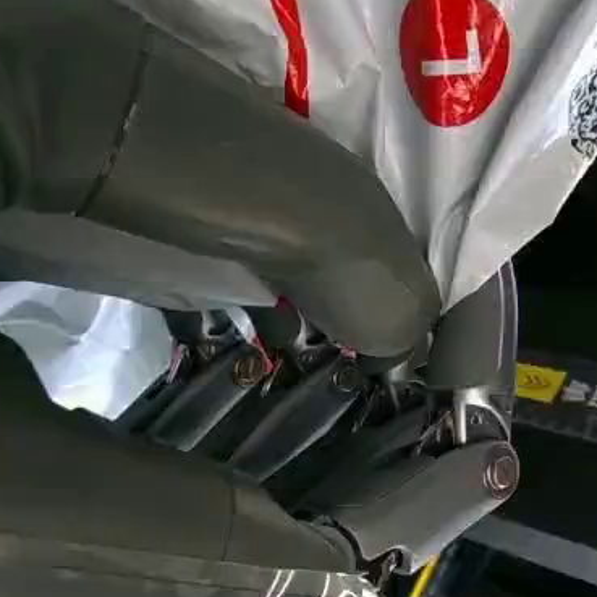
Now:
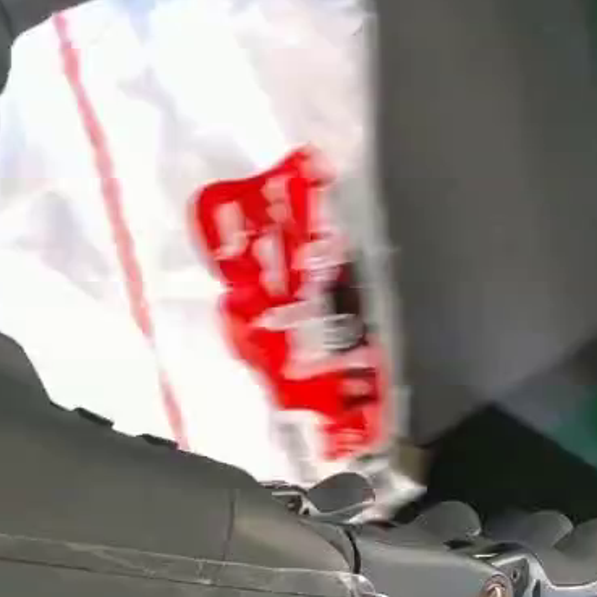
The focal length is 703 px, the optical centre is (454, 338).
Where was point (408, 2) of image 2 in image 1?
out of view
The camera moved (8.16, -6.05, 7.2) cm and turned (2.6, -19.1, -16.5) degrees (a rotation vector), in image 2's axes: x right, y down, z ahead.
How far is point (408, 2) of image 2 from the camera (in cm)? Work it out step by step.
In image 1: out of view, so can't triangulate
Depth ≈ 34.9 cm
